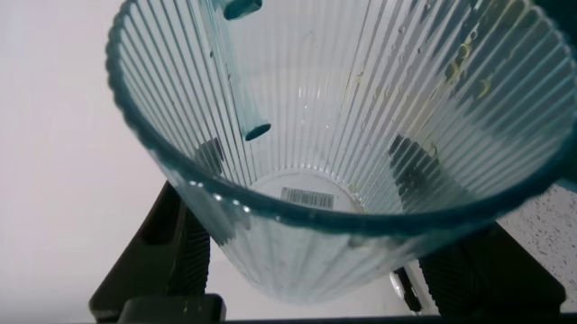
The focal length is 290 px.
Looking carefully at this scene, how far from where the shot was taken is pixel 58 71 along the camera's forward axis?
0.332 m

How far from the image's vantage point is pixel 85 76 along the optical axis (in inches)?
13.18

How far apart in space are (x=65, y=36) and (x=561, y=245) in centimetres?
53.5

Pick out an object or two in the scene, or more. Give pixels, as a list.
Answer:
- cup [361, 143]

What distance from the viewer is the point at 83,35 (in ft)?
1.037

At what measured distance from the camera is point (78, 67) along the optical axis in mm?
331

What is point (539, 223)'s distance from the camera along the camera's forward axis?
0.273 metres

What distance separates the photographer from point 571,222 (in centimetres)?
24.0

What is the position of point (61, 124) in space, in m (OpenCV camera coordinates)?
(-0.277, -0.046, 0.362)

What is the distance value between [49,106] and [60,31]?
0.305 ft

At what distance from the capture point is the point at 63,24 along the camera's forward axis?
31.2cm

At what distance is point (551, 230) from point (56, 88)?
0.539 meters

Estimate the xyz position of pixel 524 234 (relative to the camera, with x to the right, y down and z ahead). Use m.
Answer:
(0.251, 0.077, 0.300)

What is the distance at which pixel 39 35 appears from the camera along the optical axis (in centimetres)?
31.6
